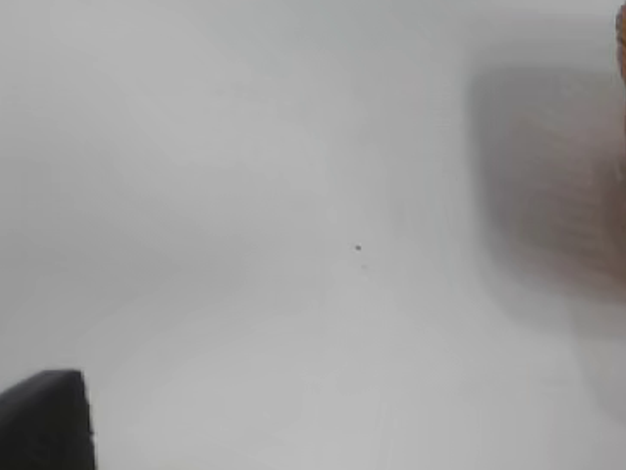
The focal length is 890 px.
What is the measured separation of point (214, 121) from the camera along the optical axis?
0.526 meters

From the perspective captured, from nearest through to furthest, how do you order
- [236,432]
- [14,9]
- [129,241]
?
[236,432] < [129,241] < [14,9]

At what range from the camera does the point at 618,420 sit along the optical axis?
16.03 inches

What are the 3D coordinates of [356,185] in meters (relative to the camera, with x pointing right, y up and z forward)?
(0.025, 0.028, 0.498)

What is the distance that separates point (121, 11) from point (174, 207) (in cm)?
17.0

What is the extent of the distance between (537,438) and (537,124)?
21.2cm

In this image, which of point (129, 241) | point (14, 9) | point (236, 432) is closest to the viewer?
point (236, 432)

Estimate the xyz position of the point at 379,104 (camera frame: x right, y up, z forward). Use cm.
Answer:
(4.0, 8.0, 54.1)

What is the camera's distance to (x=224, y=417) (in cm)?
40.5

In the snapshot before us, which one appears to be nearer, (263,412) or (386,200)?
(263,412)

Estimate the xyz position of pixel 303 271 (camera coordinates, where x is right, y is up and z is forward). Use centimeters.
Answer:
(-0.5, -1.9, 45.9)

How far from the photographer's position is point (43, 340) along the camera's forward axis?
16.90 inches

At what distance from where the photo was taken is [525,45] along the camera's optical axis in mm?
582

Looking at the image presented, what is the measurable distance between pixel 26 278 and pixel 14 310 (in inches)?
0.75

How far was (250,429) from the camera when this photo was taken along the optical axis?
40.2cm

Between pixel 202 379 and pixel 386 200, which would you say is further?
pixel 386 200

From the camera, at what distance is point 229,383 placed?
41.6cm

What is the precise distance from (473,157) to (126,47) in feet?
0.734

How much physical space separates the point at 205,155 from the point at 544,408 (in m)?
0.232

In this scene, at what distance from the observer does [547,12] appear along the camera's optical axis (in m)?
0.604

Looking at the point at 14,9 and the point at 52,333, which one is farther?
the point at 14,9

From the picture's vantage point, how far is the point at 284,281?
45.4cm

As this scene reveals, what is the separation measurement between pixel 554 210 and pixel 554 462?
0.504 ft
